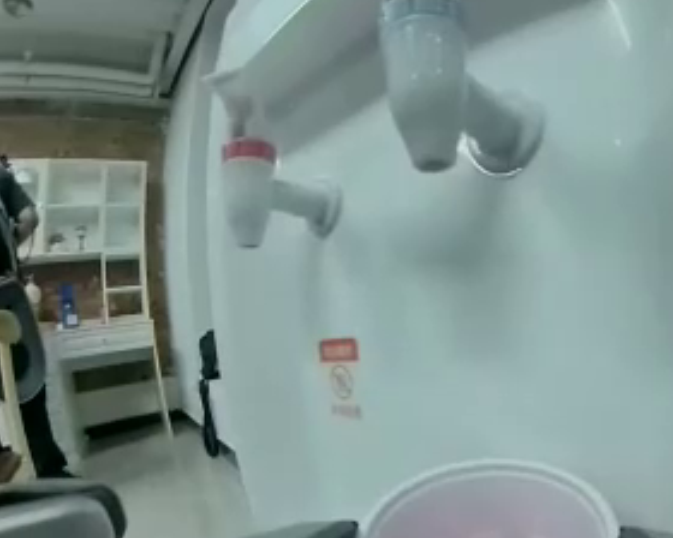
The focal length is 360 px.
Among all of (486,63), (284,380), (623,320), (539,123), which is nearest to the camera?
(623,320)

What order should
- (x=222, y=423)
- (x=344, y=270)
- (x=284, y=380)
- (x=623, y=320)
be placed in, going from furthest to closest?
1. (x=222, y=423)
2. (x=284, y=380)
3. (x=344, y=270)
4. (x=623, y=320)

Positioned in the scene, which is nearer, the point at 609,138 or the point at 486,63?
the point at 609,138

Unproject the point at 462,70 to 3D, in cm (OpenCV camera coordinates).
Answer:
(2.8, -5.2, 8.8)

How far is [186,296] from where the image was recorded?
2.23 metres

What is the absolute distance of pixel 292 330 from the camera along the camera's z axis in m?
0.23

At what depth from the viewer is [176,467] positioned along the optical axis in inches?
70.72

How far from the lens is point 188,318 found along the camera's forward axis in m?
2.21

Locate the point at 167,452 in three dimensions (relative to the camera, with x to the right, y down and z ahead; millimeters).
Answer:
(-1047, 977, 2045)

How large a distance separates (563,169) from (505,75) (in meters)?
0.05

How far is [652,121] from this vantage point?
7.6cm

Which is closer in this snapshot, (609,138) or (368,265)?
(609,138)

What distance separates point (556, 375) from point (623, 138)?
0.256 feet

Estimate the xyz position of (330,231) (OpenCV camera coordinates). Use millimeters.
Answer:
(-3, -19, 201)

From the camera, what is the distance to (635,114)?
81 millimetres

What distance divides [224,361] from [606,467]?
0.743 feet

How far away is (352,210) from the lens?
18.8 cm

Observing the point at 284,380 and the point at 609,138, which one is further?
the point at 284,380

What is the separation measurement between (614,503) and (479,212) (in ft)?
0.37

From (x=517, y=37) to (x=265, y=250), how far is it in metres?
0.18

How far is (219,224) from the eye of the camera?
249 millimetres

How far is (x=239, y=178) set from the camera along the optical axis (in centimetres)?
17.4

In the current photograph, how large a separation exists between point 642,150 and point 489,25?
0.09 m
